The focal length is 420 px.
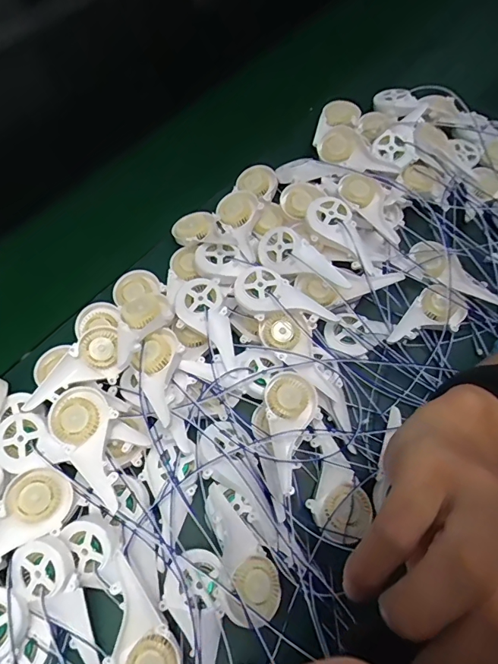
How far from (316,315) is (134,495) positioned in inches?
8.06

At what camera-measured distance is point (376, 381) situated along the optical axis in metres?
0.373

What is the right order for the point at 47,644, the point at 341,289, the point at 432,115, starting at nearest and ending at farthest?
the point at 47,644 → the point at 341,289 → the point at 432,115

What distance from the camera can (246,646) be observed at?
290 mm

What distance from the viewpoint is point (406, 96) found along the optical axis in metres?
0.505

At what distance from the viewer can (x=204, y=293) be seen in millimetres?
371

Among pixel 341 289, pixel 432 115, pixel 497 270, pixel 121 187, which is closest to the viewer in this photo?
pixel 341 289

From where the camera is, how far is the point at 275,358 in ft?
1.204

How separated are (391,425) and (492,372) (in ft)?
0.401

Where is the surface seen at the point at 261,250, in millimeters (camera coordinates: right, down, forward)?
(12, -78, 403)

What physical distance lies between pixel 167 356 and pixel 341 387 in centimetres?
15.3

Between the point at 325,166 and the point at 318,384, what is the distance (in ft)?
0.765

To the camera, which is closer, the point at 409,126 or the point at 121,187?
the point at 409,126

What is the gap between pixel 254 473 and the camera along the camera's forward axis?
32.3 centimetres

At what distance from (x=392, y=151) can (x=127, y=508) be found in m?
0.414

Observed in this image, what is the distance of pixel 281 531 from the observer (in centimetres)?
31.0

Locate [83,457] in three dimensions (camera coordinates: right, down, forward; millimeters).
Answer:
(-120, 91, 308)

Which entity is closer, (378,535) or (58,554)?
(378,535)

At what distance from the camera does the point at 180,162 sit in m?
1.244

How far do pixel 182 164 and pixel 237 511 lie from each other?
112.7cm

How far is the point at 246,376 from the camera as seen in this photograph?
35.5cm

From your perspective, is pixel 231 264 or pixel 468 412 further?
pixel 231 264

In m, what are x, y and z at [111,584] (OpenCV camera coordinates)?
(-0.094, 0.172, 0.289)
